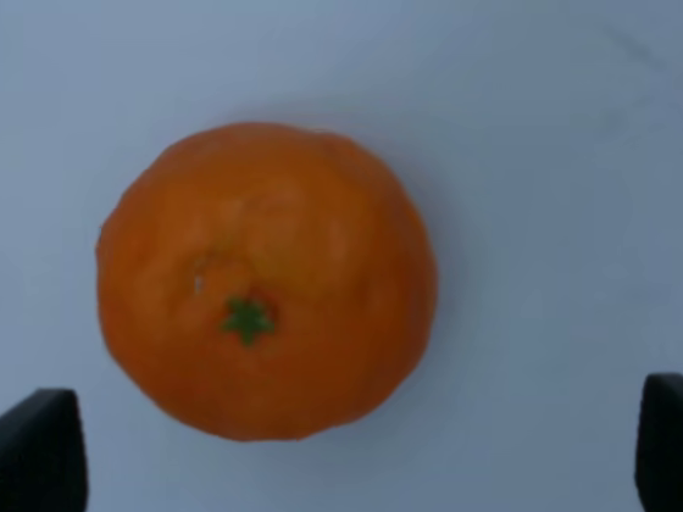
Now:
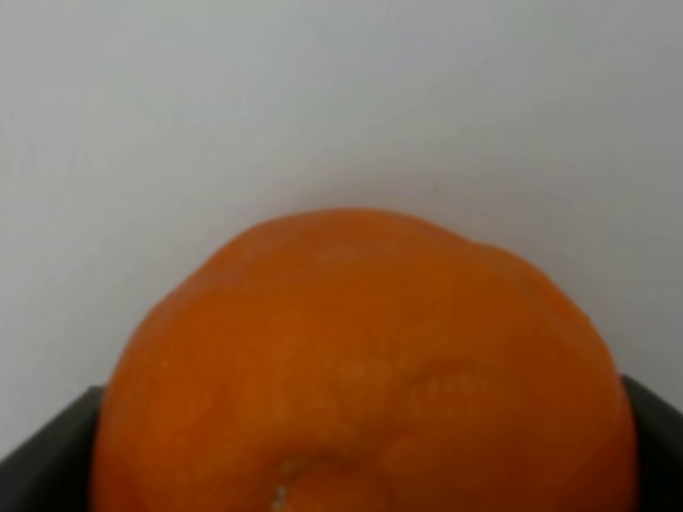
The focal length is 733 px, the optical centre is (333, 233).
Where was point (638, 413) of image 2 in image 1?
on the gripper
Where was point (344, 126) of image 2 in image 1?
[278, 55]
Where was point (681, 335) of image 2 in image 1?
[535, 180]
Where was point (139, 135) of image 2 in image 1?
[137, 78]
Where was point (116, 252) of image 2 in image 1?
[131, 164]
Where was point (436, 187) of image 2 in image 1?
[348, 92]
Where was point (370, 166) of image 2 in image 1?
[300, 82]
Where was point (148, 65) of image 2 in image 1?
[137, 27]
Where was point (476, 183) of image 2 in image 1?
[375, 86]
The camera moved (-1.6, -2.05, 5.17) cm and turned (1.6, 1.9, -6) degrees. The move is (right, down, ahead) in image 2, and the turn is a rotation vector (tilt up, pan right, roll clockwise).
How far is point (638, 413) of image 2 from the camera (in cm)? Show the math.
Match in image 1: it moves with the camera, so can't triangulate
Depth by eye ≈ 11.4 cm
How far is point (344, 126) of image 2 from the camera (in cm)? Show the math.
Match in image 1: (278, 55)
Lens distortion: small
With the camera's turn undone = (278, 55) rotated by (-1.6, -1.9, 6) degrees = (272, 70)
Disparity in x = 272 − 344 = -72 px
Pixels from centre = 272 − 333 = -61 px
Depth = (focal length × move right − pixels from centre × move ahead) ÷ disparity = (733 × (-1.6) − (-61) × 5.17) ÷ (-72) = (-1172.8 − (-315.37)) ÷ (-72) = -857.43 ÷ (-72) = 11.9 cm
